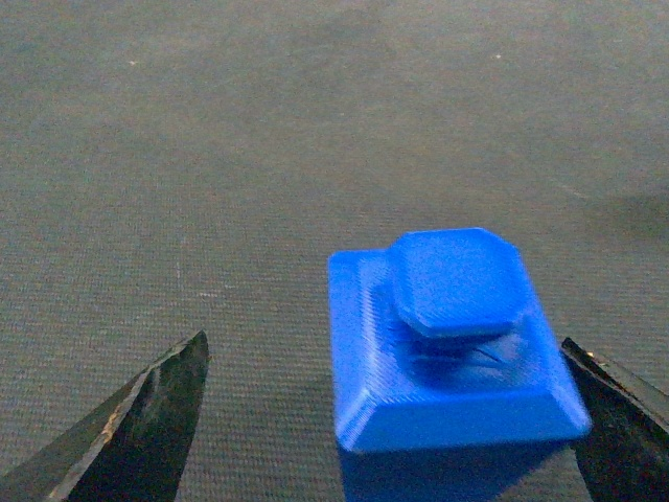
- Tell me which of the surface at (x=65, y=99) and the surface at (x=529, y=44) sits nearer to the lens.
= surface at (x=65, y=99)
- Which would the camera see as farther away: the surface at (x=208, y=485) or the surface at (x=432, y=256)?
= surface at (x=208, y=485)
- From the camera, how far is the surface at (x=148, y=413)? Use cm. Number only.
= 7.8
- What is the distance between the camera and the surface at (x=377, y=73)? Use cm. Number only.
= 31.2
